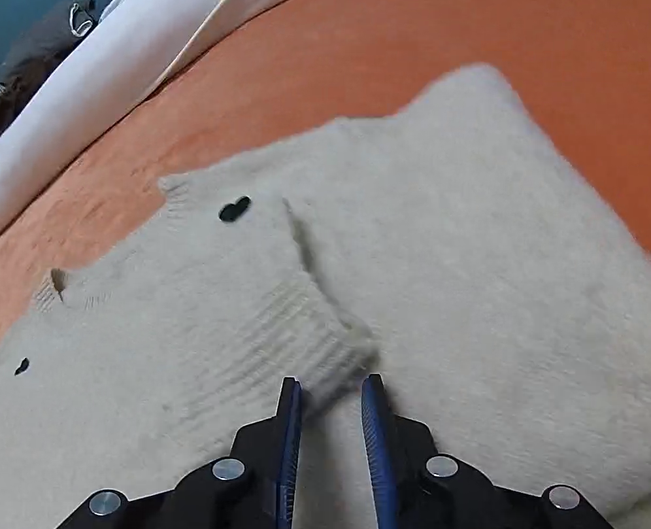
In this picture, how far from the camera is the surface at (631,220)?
I'd estimate 12.6 cm.
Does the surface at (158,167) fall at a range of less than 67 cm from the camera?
yep
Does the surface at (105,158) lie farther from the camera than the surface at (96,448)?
yep
